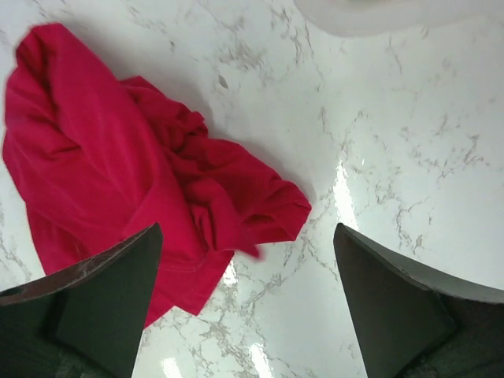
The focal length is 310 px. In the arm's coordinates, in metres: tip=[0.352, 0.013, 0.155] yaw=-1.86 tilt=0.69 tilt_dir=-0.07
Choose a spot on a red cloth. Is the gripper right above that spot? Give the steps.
Red cloth: pixel (107, 157)
Going straight down, the gripper lands at: (271, 186)
Error right in the image ≈ -0.137 m
Error up in the image ≈ 0.025 m
Image right, in the arm's axes = (cos(yaw), sin(yaw)) = (cos(-1.86), sin(-1.86)) = (-0.285, -0.958)
Image up, in the arm's axes = (-sin(yaw), cos(yaw)) = (0.958, -0.285)
Move = error right · image right + error up · image up = -0.137 · (-0.285, -0.958) + 0.025 · (0.958, -0.285) = (0.063, 0.124) m
Goal = tip + move = (0.352, 0.013) + (0.063, 0.124) = (0.415, 0.137) m
Distance to move = √(0.063² + 0.124²) = 0.139 m
Lined up (within 0.02 m)? 0.139 ≥ 0.02, so no
